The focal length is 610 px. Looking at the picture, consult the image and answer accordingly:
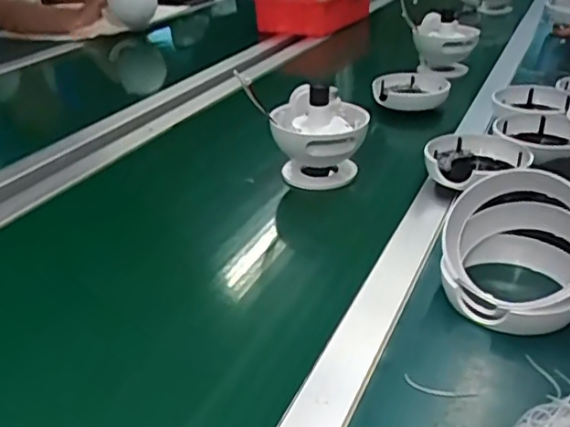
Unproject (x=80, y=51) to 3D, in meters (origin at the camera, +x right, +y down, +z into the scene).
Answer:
(-0.529, -0.420, 1.583)

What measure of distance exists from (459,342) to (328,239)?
29.8cm

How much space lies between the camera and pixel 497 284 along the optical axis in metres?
0.568

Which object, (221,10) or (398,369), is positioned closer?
(398,369)

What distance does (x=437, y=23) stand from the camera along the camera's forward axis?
110.5 cm

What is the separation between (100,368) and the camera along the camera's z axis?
2.856 feet

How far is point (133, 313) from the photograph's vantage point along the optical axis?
0.848 meters

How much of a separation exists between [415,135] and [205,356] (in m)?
0.463

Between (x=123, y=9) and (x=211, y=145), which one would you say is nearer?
(x=211, y=145)

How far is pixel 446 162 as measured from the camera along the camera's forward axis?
0.713 metres

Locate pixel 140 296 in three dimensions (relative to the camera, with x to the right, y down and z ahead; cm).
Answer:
(-19.8, 11.5, 83.8)

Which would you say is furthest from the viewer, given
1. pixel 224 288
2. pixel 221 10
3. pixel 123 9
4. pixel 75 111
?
pixel 221 10

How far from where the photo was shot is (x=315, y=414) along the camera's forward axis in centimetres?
41.8

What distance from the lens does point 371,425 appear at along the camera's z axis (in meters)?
0.408

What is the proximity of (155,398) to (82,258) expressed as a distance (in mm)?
229

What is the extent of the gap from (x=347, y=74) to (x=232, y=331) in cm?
105.8

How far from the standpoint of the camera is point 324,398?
427 millimetres

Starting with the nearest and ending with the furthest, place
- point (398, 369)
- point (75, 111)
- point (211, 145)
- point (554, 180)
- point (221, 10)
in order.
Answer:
point (398, 369)
point (554, 180)
point (211, 145)
point (75, 111)
point (221, 10)

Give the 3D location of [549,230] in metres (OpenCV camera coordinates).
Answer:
(0.235, 0.015, 0.543)

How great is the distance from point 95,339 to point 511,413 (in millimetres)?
620

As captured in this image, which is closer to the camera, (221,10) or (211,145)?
(211,145)

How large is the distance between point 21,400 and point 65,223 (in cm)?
26.6

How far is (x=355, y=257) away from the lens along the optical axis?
778mm
